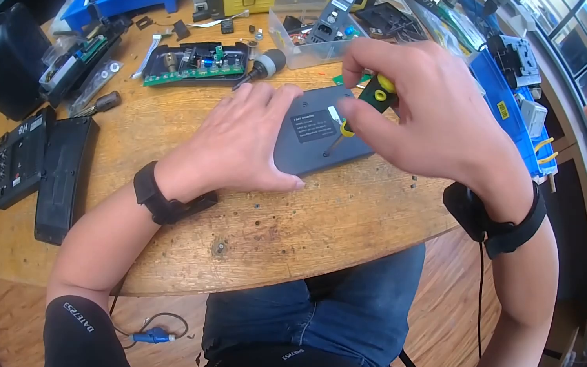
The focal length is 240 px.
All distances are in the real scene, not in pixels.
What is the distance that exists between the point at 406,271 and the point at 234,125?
0.519 metres

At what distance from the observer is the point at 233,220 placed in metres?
0.291

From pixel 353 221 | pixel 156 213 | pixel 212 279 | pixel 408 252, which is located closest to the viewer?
pixel 156 213

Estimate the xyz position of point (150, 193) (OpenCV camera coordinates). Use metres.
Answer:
(-0.121, 0.009, 0.180)

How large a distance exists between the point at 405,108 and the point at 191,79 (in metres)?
0.302

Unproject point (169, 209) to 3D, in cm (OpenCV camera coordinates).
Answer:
(-11.4, 2.5, 20.2)

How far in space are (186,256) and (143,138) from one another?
0.177 metres

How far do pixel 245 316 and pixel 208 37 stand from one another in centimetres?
52.1

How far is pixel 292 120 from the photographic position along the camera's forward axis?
0.997 ft

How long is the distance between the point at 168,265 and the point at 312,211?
0.197 metres

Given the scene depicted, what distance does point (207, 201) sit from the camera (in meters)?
0.253

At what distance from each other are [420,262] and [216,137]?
57.1cm

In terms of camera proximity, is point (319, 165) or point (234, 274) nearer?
point (234, 274)

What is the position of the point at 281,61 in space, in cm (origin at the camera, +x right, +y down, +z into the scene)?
(-1.6, -18.3, 33.2)

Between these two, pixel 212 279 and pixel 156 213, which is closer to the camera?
pixel 156 213

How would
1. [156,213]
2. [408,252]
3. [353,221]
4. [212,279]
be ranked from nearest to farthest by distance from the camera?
[156,213] < [212,279] < [353,221] < [408,252]

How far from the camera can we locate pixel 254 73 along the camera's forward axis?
1.059ft

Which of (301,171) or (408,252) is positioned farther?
(408,252)

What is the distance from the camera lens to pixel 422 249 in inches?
22.17

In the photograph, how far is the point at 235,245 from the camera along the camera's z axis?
28.2 cm

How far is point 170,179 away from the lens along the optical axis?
0.193 meters

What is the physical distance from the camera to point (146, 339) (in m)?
0.710

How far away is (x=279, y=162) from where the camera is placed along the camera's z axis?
294 mm
